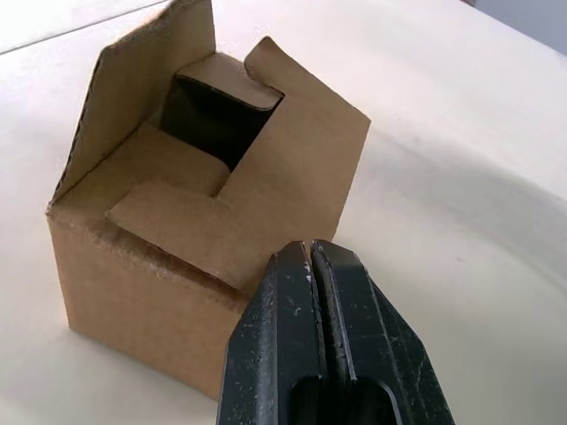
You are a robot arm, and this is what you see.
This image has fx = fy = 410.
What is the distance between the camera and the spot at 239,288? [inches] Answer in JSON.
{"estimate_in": 3.4}

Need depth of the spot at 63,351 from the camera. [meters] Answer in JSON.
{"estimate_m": 0.121}

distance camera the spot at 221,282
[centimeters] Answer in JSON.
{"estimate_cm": 8.9}

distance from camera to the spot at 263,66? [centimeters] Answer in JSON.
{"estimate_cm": 13.8}

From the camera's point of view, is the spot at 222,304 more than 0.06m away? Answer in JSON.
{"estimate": true}

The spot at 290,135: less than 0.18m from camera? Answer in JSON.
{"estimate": true}

